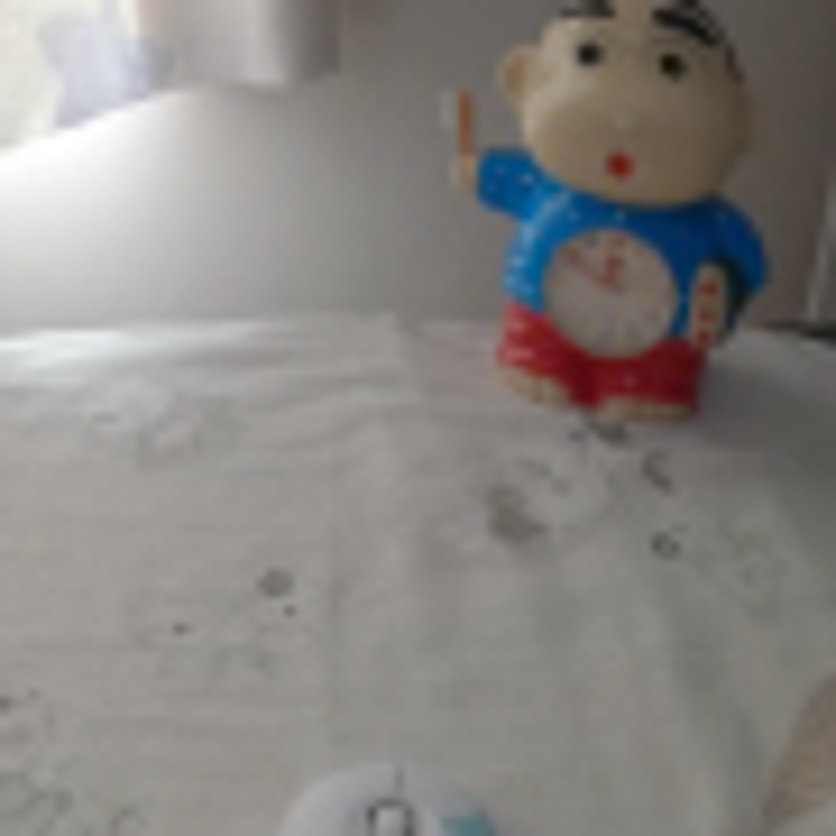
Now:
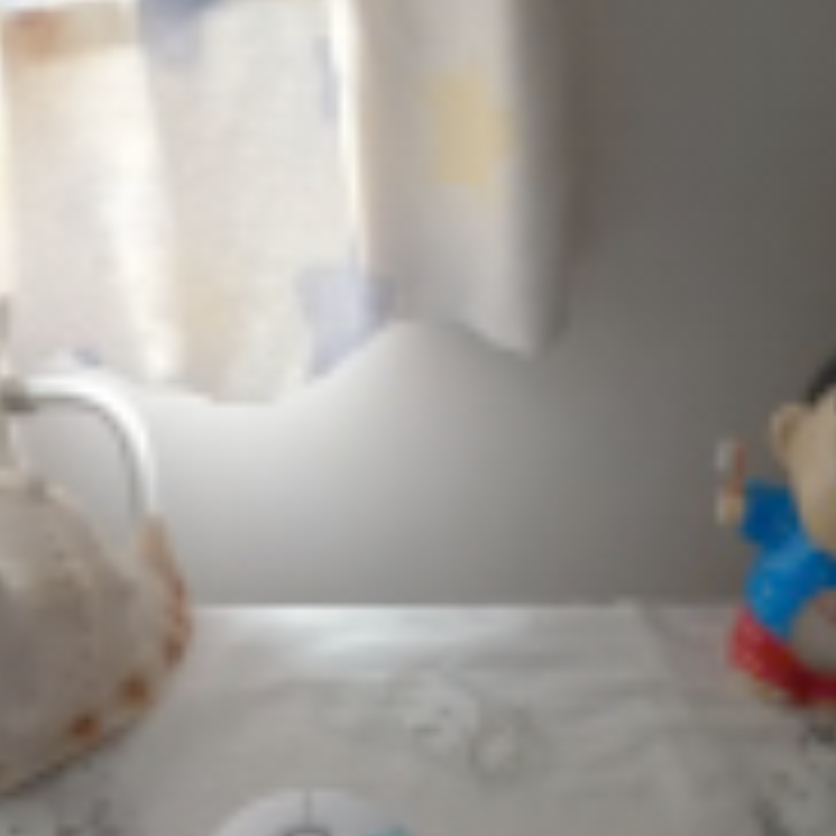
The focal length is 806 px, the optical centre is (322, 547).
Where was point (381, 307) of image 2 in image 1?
[156, 73]
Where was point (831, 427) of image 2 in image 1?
[555, 46]
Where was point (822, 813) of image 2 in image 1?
[590, 506]
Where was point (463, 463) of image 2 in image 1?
[260, 232]
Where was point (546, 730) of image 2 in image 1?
[240, 416]
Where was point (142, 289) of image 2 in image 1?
out of view
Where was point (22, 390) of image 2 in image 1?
out of view
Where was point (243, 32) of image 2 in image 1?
out of view
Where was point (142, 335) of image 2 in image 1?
out of view
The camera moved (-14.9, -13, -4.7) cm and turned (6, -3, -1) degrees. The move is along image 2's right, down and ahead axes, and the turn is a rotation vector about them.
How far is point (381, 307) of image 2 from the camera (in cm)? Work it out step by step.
Same point in image 1: (156, 73)
Lens distortion: too large to triangulate
Estimated depth ~ 64.6 cm
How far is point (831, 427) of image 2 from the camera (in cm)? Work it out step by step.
Same point in image 1: (555, 46)
Lens distortion: too large to triangulate
Estimated depth ~ 36.6 cm
